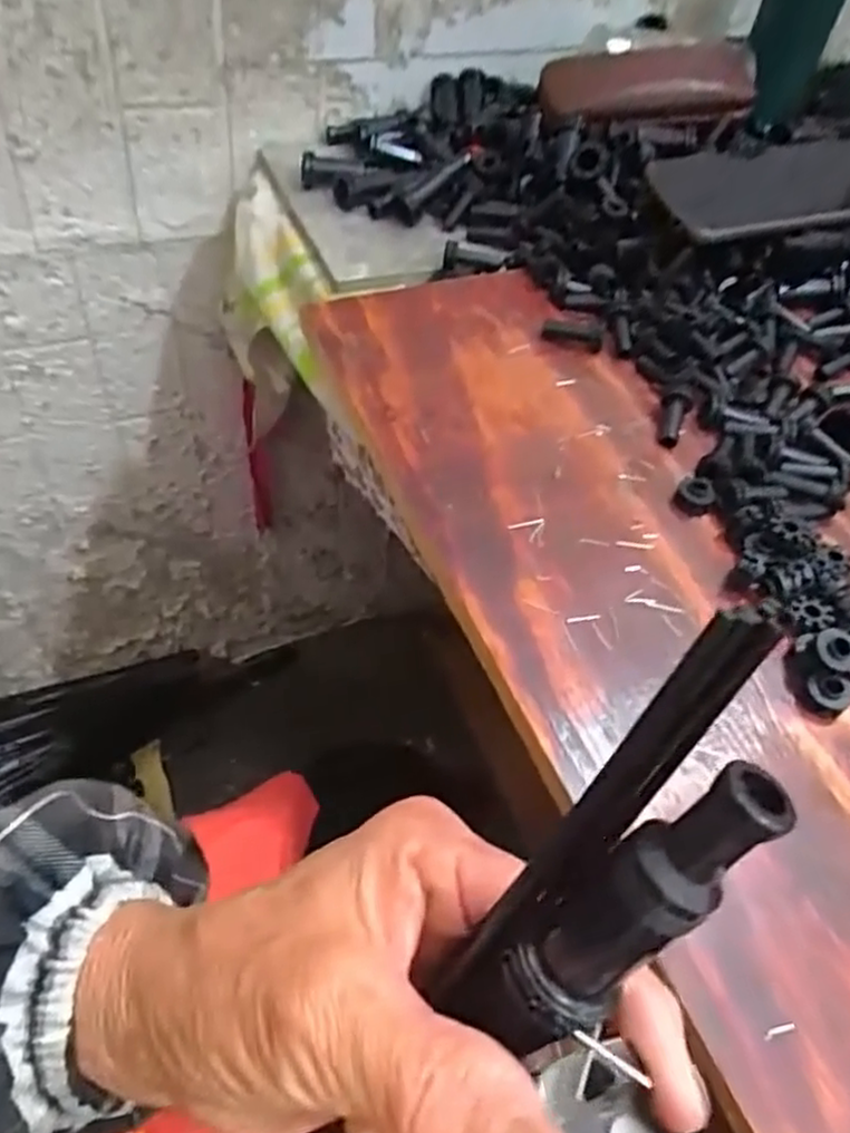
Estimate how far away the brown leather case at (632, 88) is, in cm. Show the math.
Endpoints: (536, 92), (754, 75)
Actual span: about 15.5 cm
Span in pixels = sqrt((754 - 536)^2 + (92 - 75)^2) = 219 px
Focal length: about 790 px
Depth = focal length * actual span / span in pixels = 790 * 15.5 / 219 = 55.9 cm
